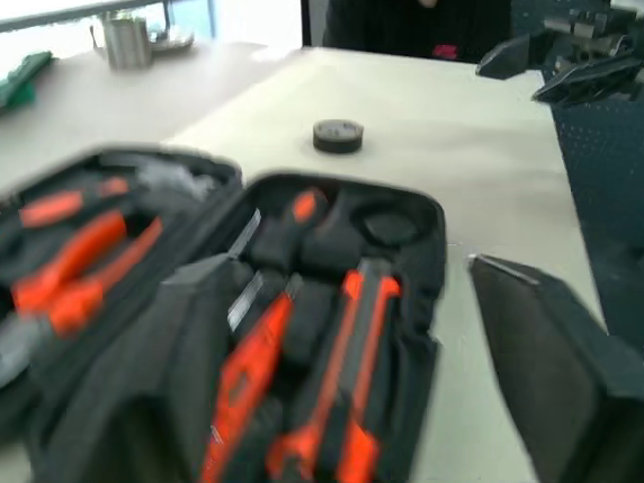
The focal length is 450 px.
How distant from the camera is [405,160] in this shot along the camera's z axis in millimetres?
429

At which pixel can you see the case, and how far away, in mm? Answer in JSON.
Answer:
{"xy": [297, 312], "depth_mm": 220}

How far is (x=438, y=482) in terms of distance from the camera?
0.577ft

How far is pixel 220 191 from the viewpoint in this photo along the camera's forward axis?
314 millimetres

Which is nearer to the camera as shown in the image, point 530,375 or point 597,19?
point 530,375

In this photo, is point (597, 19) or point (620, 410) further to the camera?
point (597, 19)

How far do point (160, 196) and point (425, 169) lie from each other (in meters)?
0.235

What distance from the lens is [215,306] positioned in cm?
8.3

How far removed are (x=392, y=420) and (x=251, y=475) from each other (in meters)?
0.057

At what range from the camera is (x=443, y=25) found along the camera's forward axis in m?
0.887

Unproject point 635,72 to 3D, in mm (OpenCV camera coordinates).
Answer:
(247, -133, 348)

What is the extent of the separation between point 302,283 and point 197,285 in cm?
16.4

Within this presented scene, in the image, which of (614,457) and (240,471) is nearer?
(614,457)

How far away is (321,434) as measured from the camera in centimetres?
17.0

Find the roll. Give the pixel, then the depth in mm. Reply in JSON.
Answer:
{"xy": [337, 136], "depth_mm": 438}

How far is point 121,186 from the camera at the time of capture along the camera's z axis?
1.028 feet

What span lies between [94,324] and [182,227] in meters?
0.085

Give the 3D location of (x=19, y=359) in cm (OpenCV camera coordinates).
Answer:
(-13.1, 5.2, 18.9)

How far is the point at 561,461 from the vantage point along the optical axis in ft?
0.225
